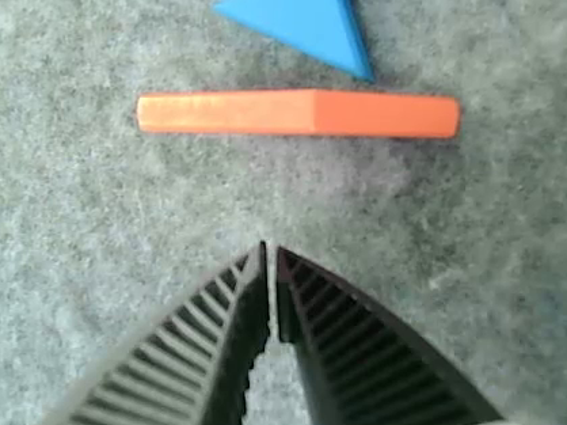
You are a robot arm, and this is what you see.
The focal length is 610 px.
* **the blue triangle at (304, 10) distance from viewpoint (m):** 0.163
* **depth of the spot at (402, 220) (m):** 0.161
* **depth reading for the spot at (33, 84) (m):** 0.214
* **depth reading for the spot at (168, 11) (m):** 0.192
* **the spot at (67, 126) depth value (m):** 0.208
